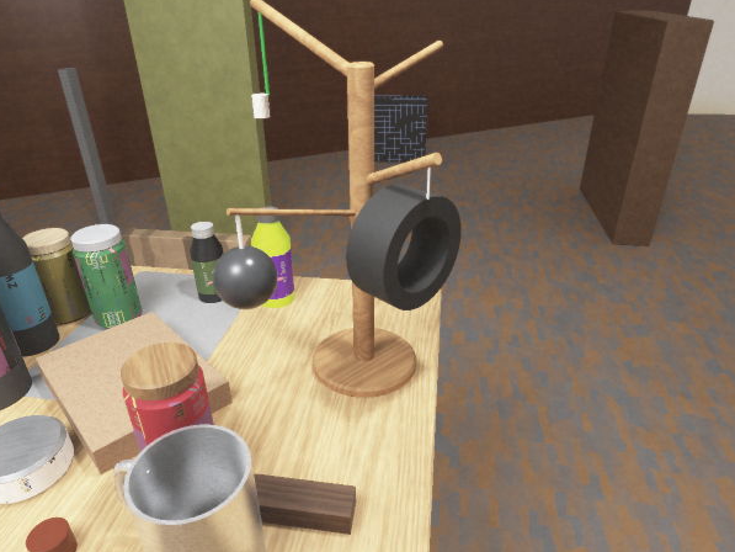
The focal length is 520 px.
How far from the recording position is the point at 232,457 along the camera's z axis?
1.317 feet

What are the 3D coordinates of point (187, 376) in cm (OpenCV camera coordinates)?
(-13.9, 7.7, 39.3)

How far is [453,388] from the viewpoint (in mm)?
1528

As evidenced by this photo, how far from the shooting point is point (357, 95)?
0.472m

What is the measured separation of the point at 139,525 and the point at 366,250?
0.274m

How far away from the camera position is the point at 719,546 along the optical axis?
3.634 ft

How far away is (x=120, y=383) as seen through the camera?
553 millimetres

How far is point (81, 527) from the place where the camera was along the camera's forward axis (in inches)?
17.21

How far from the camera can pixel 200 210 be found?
211.5 centimetres

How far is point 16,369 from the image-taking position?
568mm

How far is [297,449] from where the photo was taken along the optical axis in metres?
0.517

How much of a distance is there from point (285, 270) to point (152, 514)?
390mm

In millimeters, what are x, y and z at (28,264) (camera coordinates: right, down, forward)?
(-415, -15, 617)

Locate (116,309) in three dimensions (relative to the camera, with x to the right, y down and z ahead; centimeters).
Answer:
(-33.8, 4.5, 68.3)
